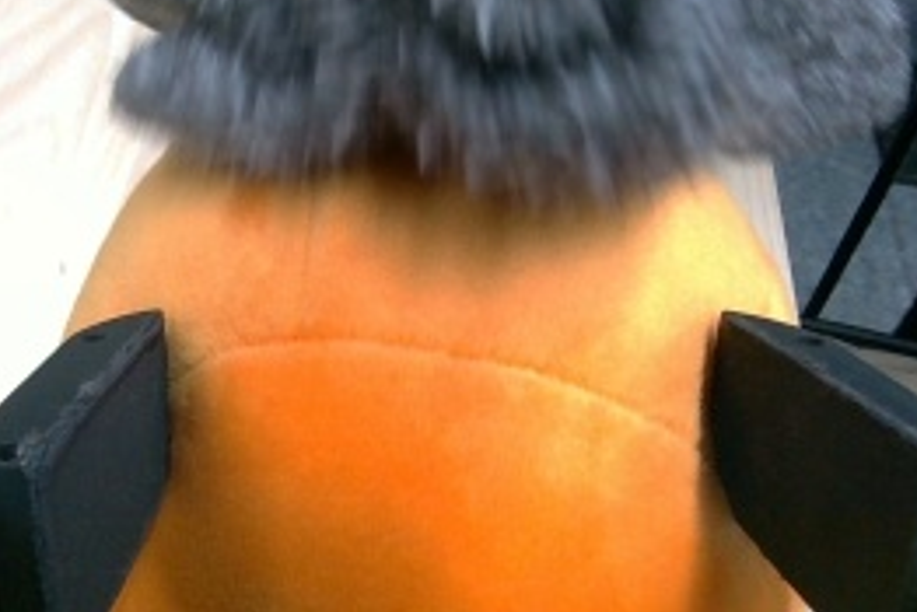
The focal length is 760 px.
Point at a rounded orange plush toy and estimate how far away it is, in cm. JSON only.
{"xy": [449, 75], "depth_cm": 7.8}
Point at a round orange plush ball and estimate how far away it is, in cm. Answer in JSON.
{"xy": [449, 550], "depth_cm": 8.0}
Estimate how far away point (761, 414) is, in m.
0.08
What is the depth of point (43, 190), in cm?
22.7
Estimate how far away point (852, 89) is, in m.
0.12
